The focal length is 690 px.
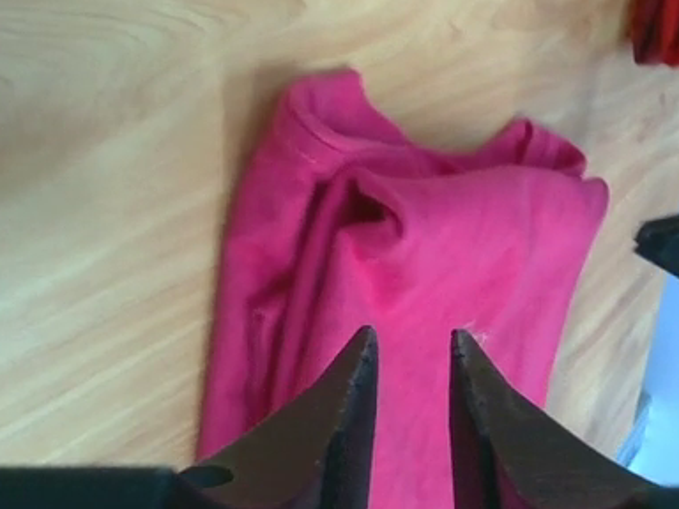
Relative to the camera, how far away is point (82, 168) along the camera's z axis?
170mm

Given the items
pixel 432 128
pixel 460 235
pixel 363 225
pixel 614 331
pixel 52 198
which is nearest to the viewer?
pixel 52 198

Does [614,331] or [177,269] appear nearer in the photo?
[177,269]

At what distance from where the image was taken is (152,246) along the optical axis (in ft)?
0.634

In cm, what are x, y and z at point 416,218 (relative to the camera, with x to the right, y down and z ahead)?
(2.5, -1.1, 21.7)

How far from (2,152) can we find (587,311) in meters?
0.459

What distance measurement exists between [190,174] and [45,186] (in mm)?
40

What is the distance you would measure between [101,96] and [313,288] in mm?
80

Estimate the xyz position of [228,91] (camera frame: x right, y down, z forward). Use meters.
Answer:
(-0.030, -0.045, 0.196)

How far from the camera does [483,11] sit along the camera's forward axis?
0.923ft

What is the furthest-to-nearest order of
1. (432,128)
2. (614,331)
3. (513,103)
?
(614,331), (513,103), (432,128)

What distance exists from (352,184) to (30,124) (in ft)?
0.294

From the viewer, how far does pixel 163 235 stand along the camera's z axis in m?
0.195

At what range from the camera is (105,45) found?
0.165 m

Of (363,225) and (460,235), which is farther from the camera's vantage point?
(460,235)

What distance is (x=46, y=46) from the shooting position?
0.156 meters

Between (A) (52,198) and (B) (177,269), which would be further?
(B) (177,269)

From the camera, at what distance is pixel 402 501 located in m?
0.282

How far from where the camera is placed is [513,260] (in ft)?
0.929

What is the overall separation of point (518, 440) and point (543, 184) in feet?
0.762

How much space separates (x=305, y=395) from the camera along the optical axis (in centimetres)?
10.6

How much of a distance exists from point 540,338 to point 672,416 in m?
0.601

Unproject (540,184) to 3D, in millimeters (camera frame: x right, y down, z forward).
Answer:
(89, -31, 297)
